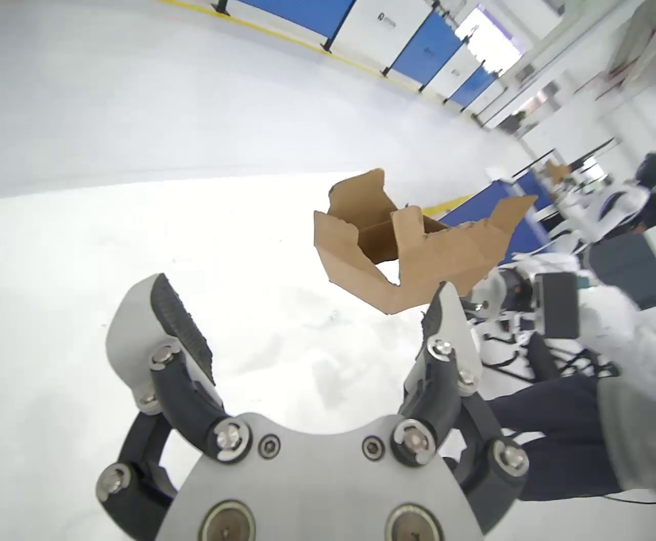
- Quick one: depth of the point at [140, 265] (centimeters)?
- 30.7 centimeters or so.
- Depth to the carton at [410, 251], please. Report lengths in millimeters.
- Maybe 187 millimeters.
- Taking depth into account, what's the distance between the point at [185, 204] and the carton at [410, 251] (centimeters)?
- That's roughly 34.9 centimeters.
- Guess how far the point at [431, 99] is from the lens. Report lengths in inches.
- That's 185.7 inches.
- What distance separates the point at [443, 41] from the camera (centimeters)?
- 355.3 centimeters from the camera.
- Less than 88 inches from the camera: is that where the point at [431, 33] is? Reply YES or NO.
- NO.
